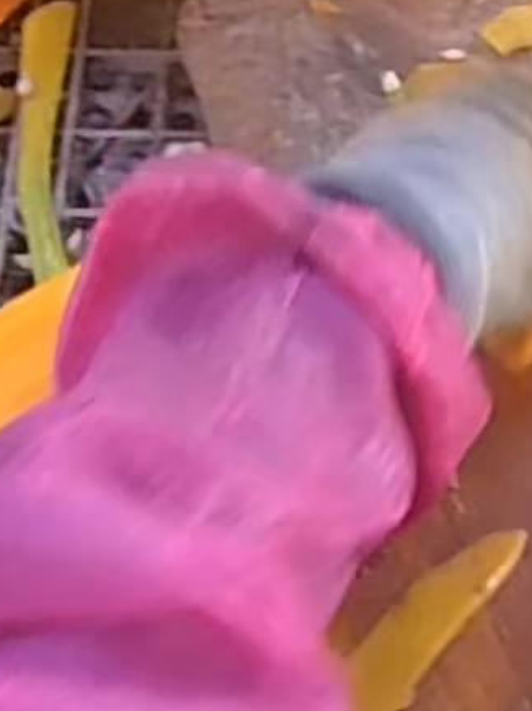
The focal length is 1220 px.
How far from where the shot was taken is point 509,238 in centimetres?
35.8

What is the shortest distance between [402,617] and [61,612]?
0.225 meters

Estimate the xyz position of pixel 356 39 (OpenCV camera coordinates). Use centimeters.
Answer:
(4.0, -14.1, 53.7)

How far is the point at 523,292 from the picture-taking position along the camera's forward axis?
1.200 ft

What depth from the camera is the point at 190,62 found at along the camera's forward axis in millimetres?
542

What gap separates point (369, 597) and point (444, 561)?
0.031 meters

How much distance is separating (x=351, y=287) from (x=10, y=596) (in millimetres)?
120

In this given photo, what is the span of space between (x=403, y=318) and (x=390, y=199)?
0.044 metres

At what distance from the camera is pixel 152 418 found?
270 mm

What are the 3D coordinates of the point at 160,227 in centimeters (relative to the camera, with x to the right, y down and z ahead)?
(-2.9, -3.6, 34.1)

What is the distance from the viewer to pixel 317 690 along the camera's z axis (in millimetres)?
255

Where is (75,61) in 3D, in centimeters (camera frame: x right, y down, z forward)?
(-8.4, -13.3, 55.6)

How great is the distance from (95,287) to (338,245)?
73 millimetres

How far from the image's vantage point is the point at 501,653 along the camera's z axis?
1.421 ft

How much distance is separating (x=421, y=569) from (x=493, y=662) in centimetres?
4.2

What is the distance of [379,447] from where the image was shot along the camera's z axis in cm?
30.8

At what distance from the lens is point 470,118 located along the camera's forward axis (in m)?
0.378

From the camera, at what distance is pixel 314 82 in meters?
0.530
